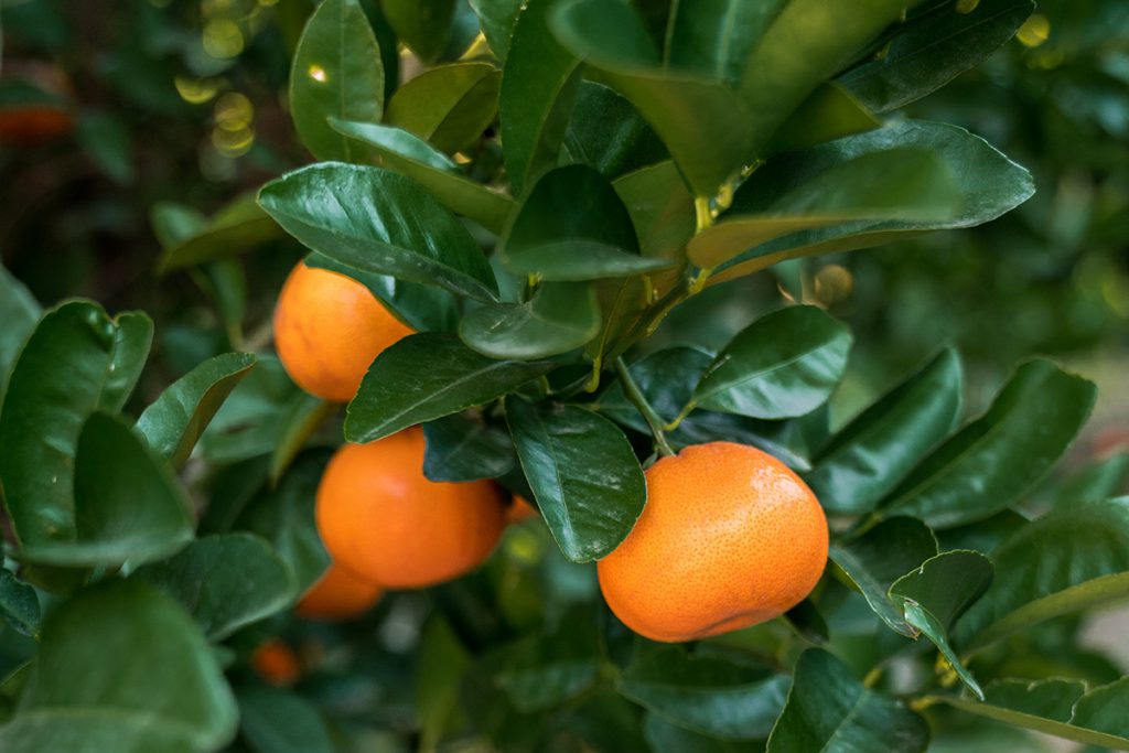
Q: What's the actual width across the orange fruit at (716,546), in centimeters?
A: 6.2 cm
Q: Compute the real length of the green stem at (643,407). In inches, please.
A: 1.3 in
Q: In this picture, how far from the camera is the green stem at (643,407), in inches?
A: 17.2 in
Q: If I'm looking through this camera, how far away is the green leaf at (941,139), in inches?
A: 15.9 in
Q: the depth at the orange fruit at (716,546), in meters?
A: 0.395 m
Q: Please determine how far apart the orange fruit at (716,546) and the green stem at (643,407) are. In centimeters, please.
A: 5.7 cm
